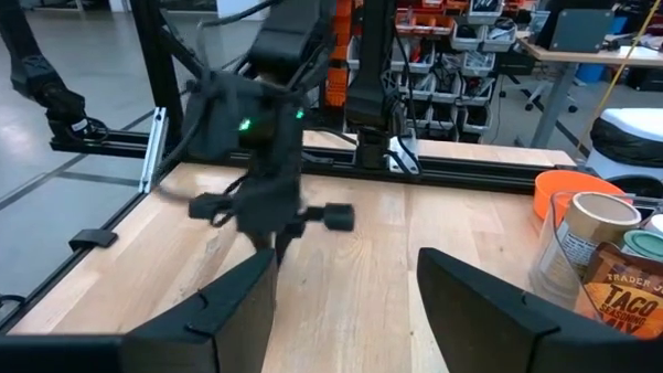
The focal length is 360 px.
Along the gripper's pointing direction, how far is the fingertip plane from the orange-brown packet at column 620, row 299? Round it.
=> 16 cm
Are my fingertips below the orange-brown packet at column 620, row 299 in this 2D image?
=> No
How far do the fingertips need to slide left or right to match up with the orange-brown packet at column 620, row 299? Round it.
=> Right by 25 cm
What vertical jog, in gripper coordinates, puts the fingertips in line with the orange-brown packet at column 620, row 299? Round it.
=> Down by 13 cm
